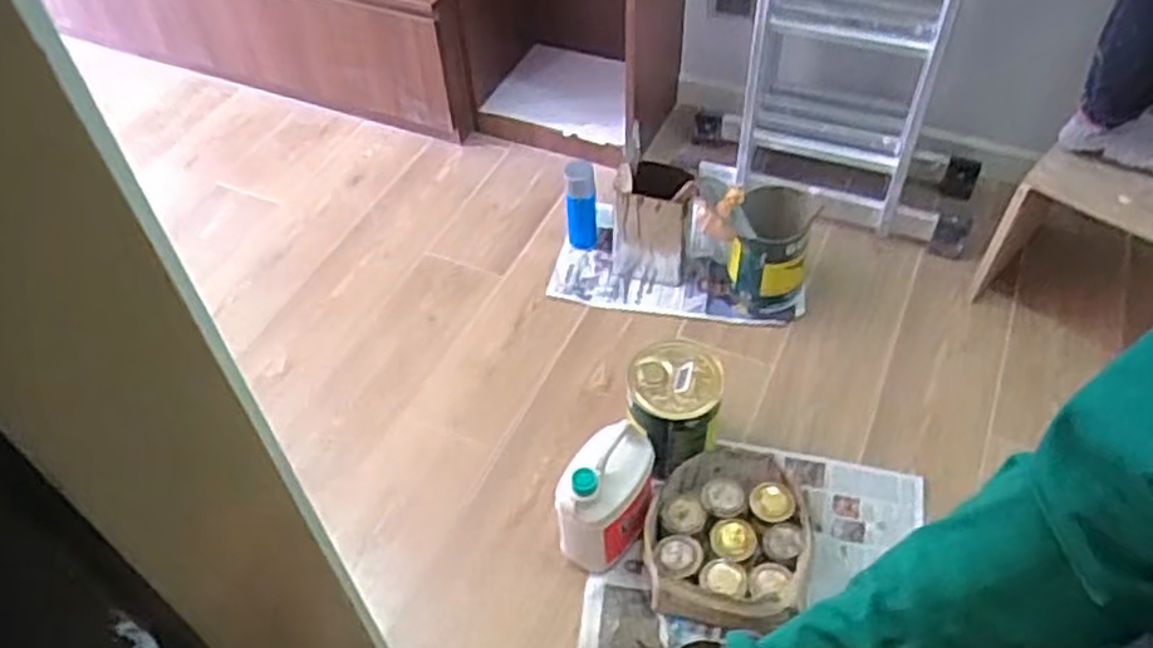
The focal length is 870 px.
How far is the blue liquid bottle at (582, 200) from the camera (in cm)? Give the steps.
Edges: (579, 160), (583, 250)
Actual span: about 19.8 cm
Span in the image = sqrt((583 - 579)^2 + (250 - 160)^2) = 90 px
Depth = focal length * actual span / span in the image = 870 * 19.8 / 90 = 191.4 cm
